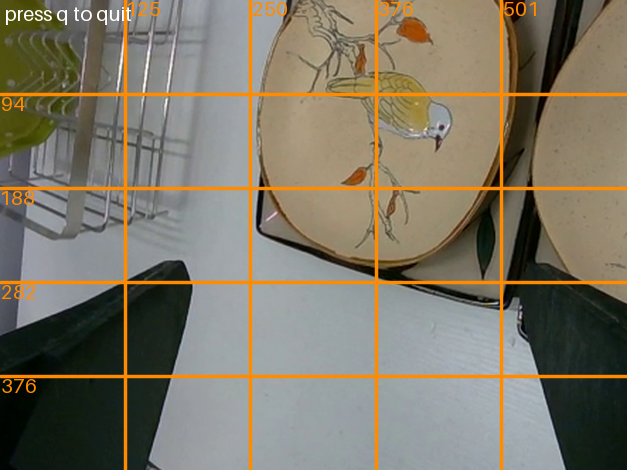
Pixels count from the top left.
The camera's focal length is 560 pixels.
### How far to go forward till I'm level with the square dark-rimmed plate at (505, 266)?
8.8 centimeters

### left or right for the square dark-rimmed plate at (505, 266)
Right

